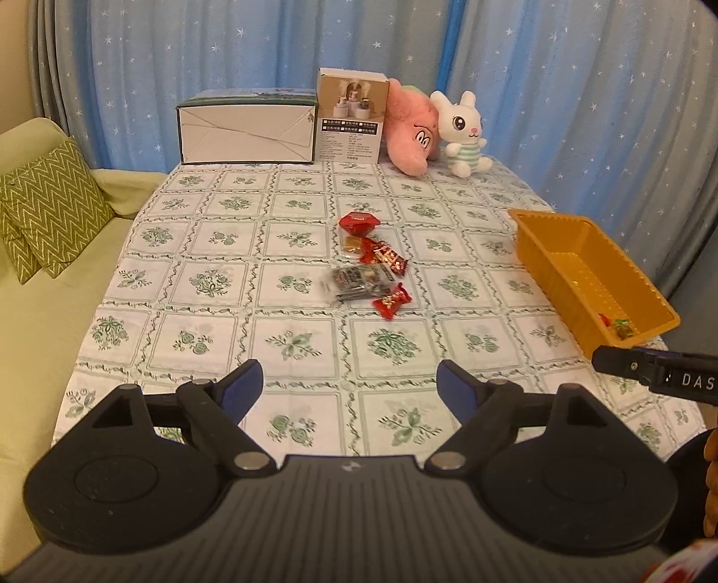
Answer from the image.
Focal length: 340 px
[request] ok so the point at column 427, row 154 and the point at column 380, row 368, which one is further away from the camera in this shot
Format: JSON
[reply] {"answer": "point at column 427, row 154"}
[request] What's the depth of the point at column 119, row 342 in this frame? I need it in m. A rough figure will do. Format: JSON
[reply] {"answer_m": 0.29}
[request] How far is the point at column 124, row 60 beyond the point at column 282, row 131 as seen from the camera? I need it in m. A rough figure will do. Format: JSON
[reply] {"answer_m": 0.19}
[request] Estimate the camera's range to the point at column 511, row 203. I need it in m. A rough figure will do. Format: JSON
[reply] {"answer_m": 0.63}
